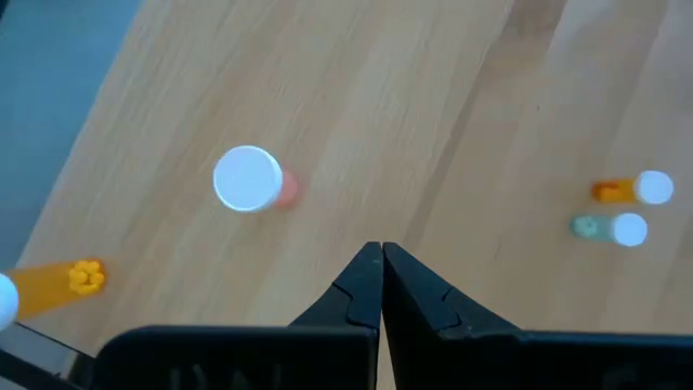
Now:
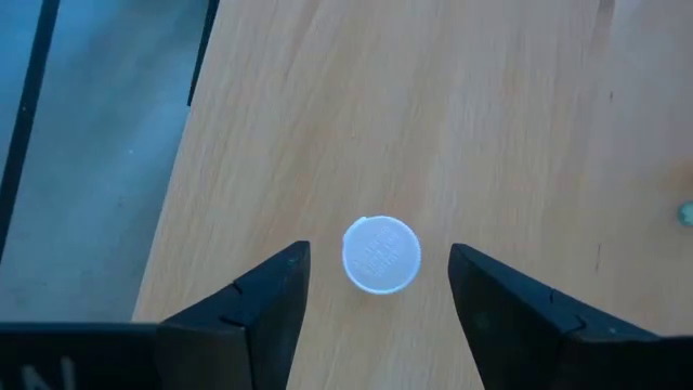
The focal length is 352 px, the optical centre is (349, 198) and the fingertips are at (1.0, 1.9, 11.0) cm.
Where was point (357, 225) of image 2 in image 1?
[231, 153]
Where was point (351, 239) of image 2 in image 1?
[223, 163]
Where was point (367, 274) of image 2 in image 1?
[231, 193]
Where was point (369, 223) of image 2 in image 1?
[239, 151]
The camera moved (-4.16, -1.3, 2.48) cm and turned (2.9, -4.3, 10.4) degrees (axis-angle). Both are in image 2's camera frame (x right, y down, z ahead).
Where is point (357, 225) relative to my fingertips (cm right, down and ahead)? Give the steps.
Same point in image 1: (231, 153)
Lens distortion: small
With the camera's turn undone = (231, 153) rotated by (-2.9, 4.3, -10.4) degrees = (256, 191)
Disparity in x = 256 - 357 = -101 px
Pixels from centre = 256 - 349 = -93 px
Depth = (focal length × move right - pixels from centre × move ahead) / disparity = (352 × (-4.16) - (-93) × 2.48) / (-101) = (-1464.32 - (-230.64)) / (-101) = -1233.68 / (-101) = 12.2 cm
Right of the camera = (x - centre x) × depth / focal length = (357 - 349) × 12.2 / 352 = 0.3 cm
Down from the camera = (y - centre y) × depth / focal length = (225 - 198) × 12.2 / 352 = 0.9 cm
From the fingertips = (right, down, depth) - fingertips = (0.3, 0.9, 12.2) - (1.0, 1.9, 11.0) = (-0.7, -1.0, 1.2) cm
Would closing now pinch that exact spot? maybe
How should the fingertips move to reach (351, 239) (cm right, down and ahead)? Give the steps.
Same point in image 1: (223, 163)
Lens distortion: small
With the camera's turn undone = (223, 163) rotated by (-2.9, 4.3, -10.4) degrees = (250, 202)
Disparity in x = 250 - 351 = -101 px
Pixels from centre = 250 - 349 = -99 px
Depth = (focal length × move right - pixels from centre × move ahead) / disparity = (352 × (-4.16) - (-99) × 2.48) / (-101) = (-1464.32 - (-245.52)) / (-101) = -1218.8 / (-101) = 12.1 cm
Right of the camera = (x - centre x) × depth / focal length = (351 - 349) × 12.1 / 352 = 0.1 cm
Down from the camera = (y - centre y) × depth / focal length = (239 - 198) × 12.1 / 352 = 1.4 cm
From the fingertips = (right, down, depth) - fingertips = (0.1, 1.4, 12.1) - (1.0, 1.9, 11.0) = (-0.9, -0.5, 1.1) cm
Would closing now pinch that exact spot? maybe
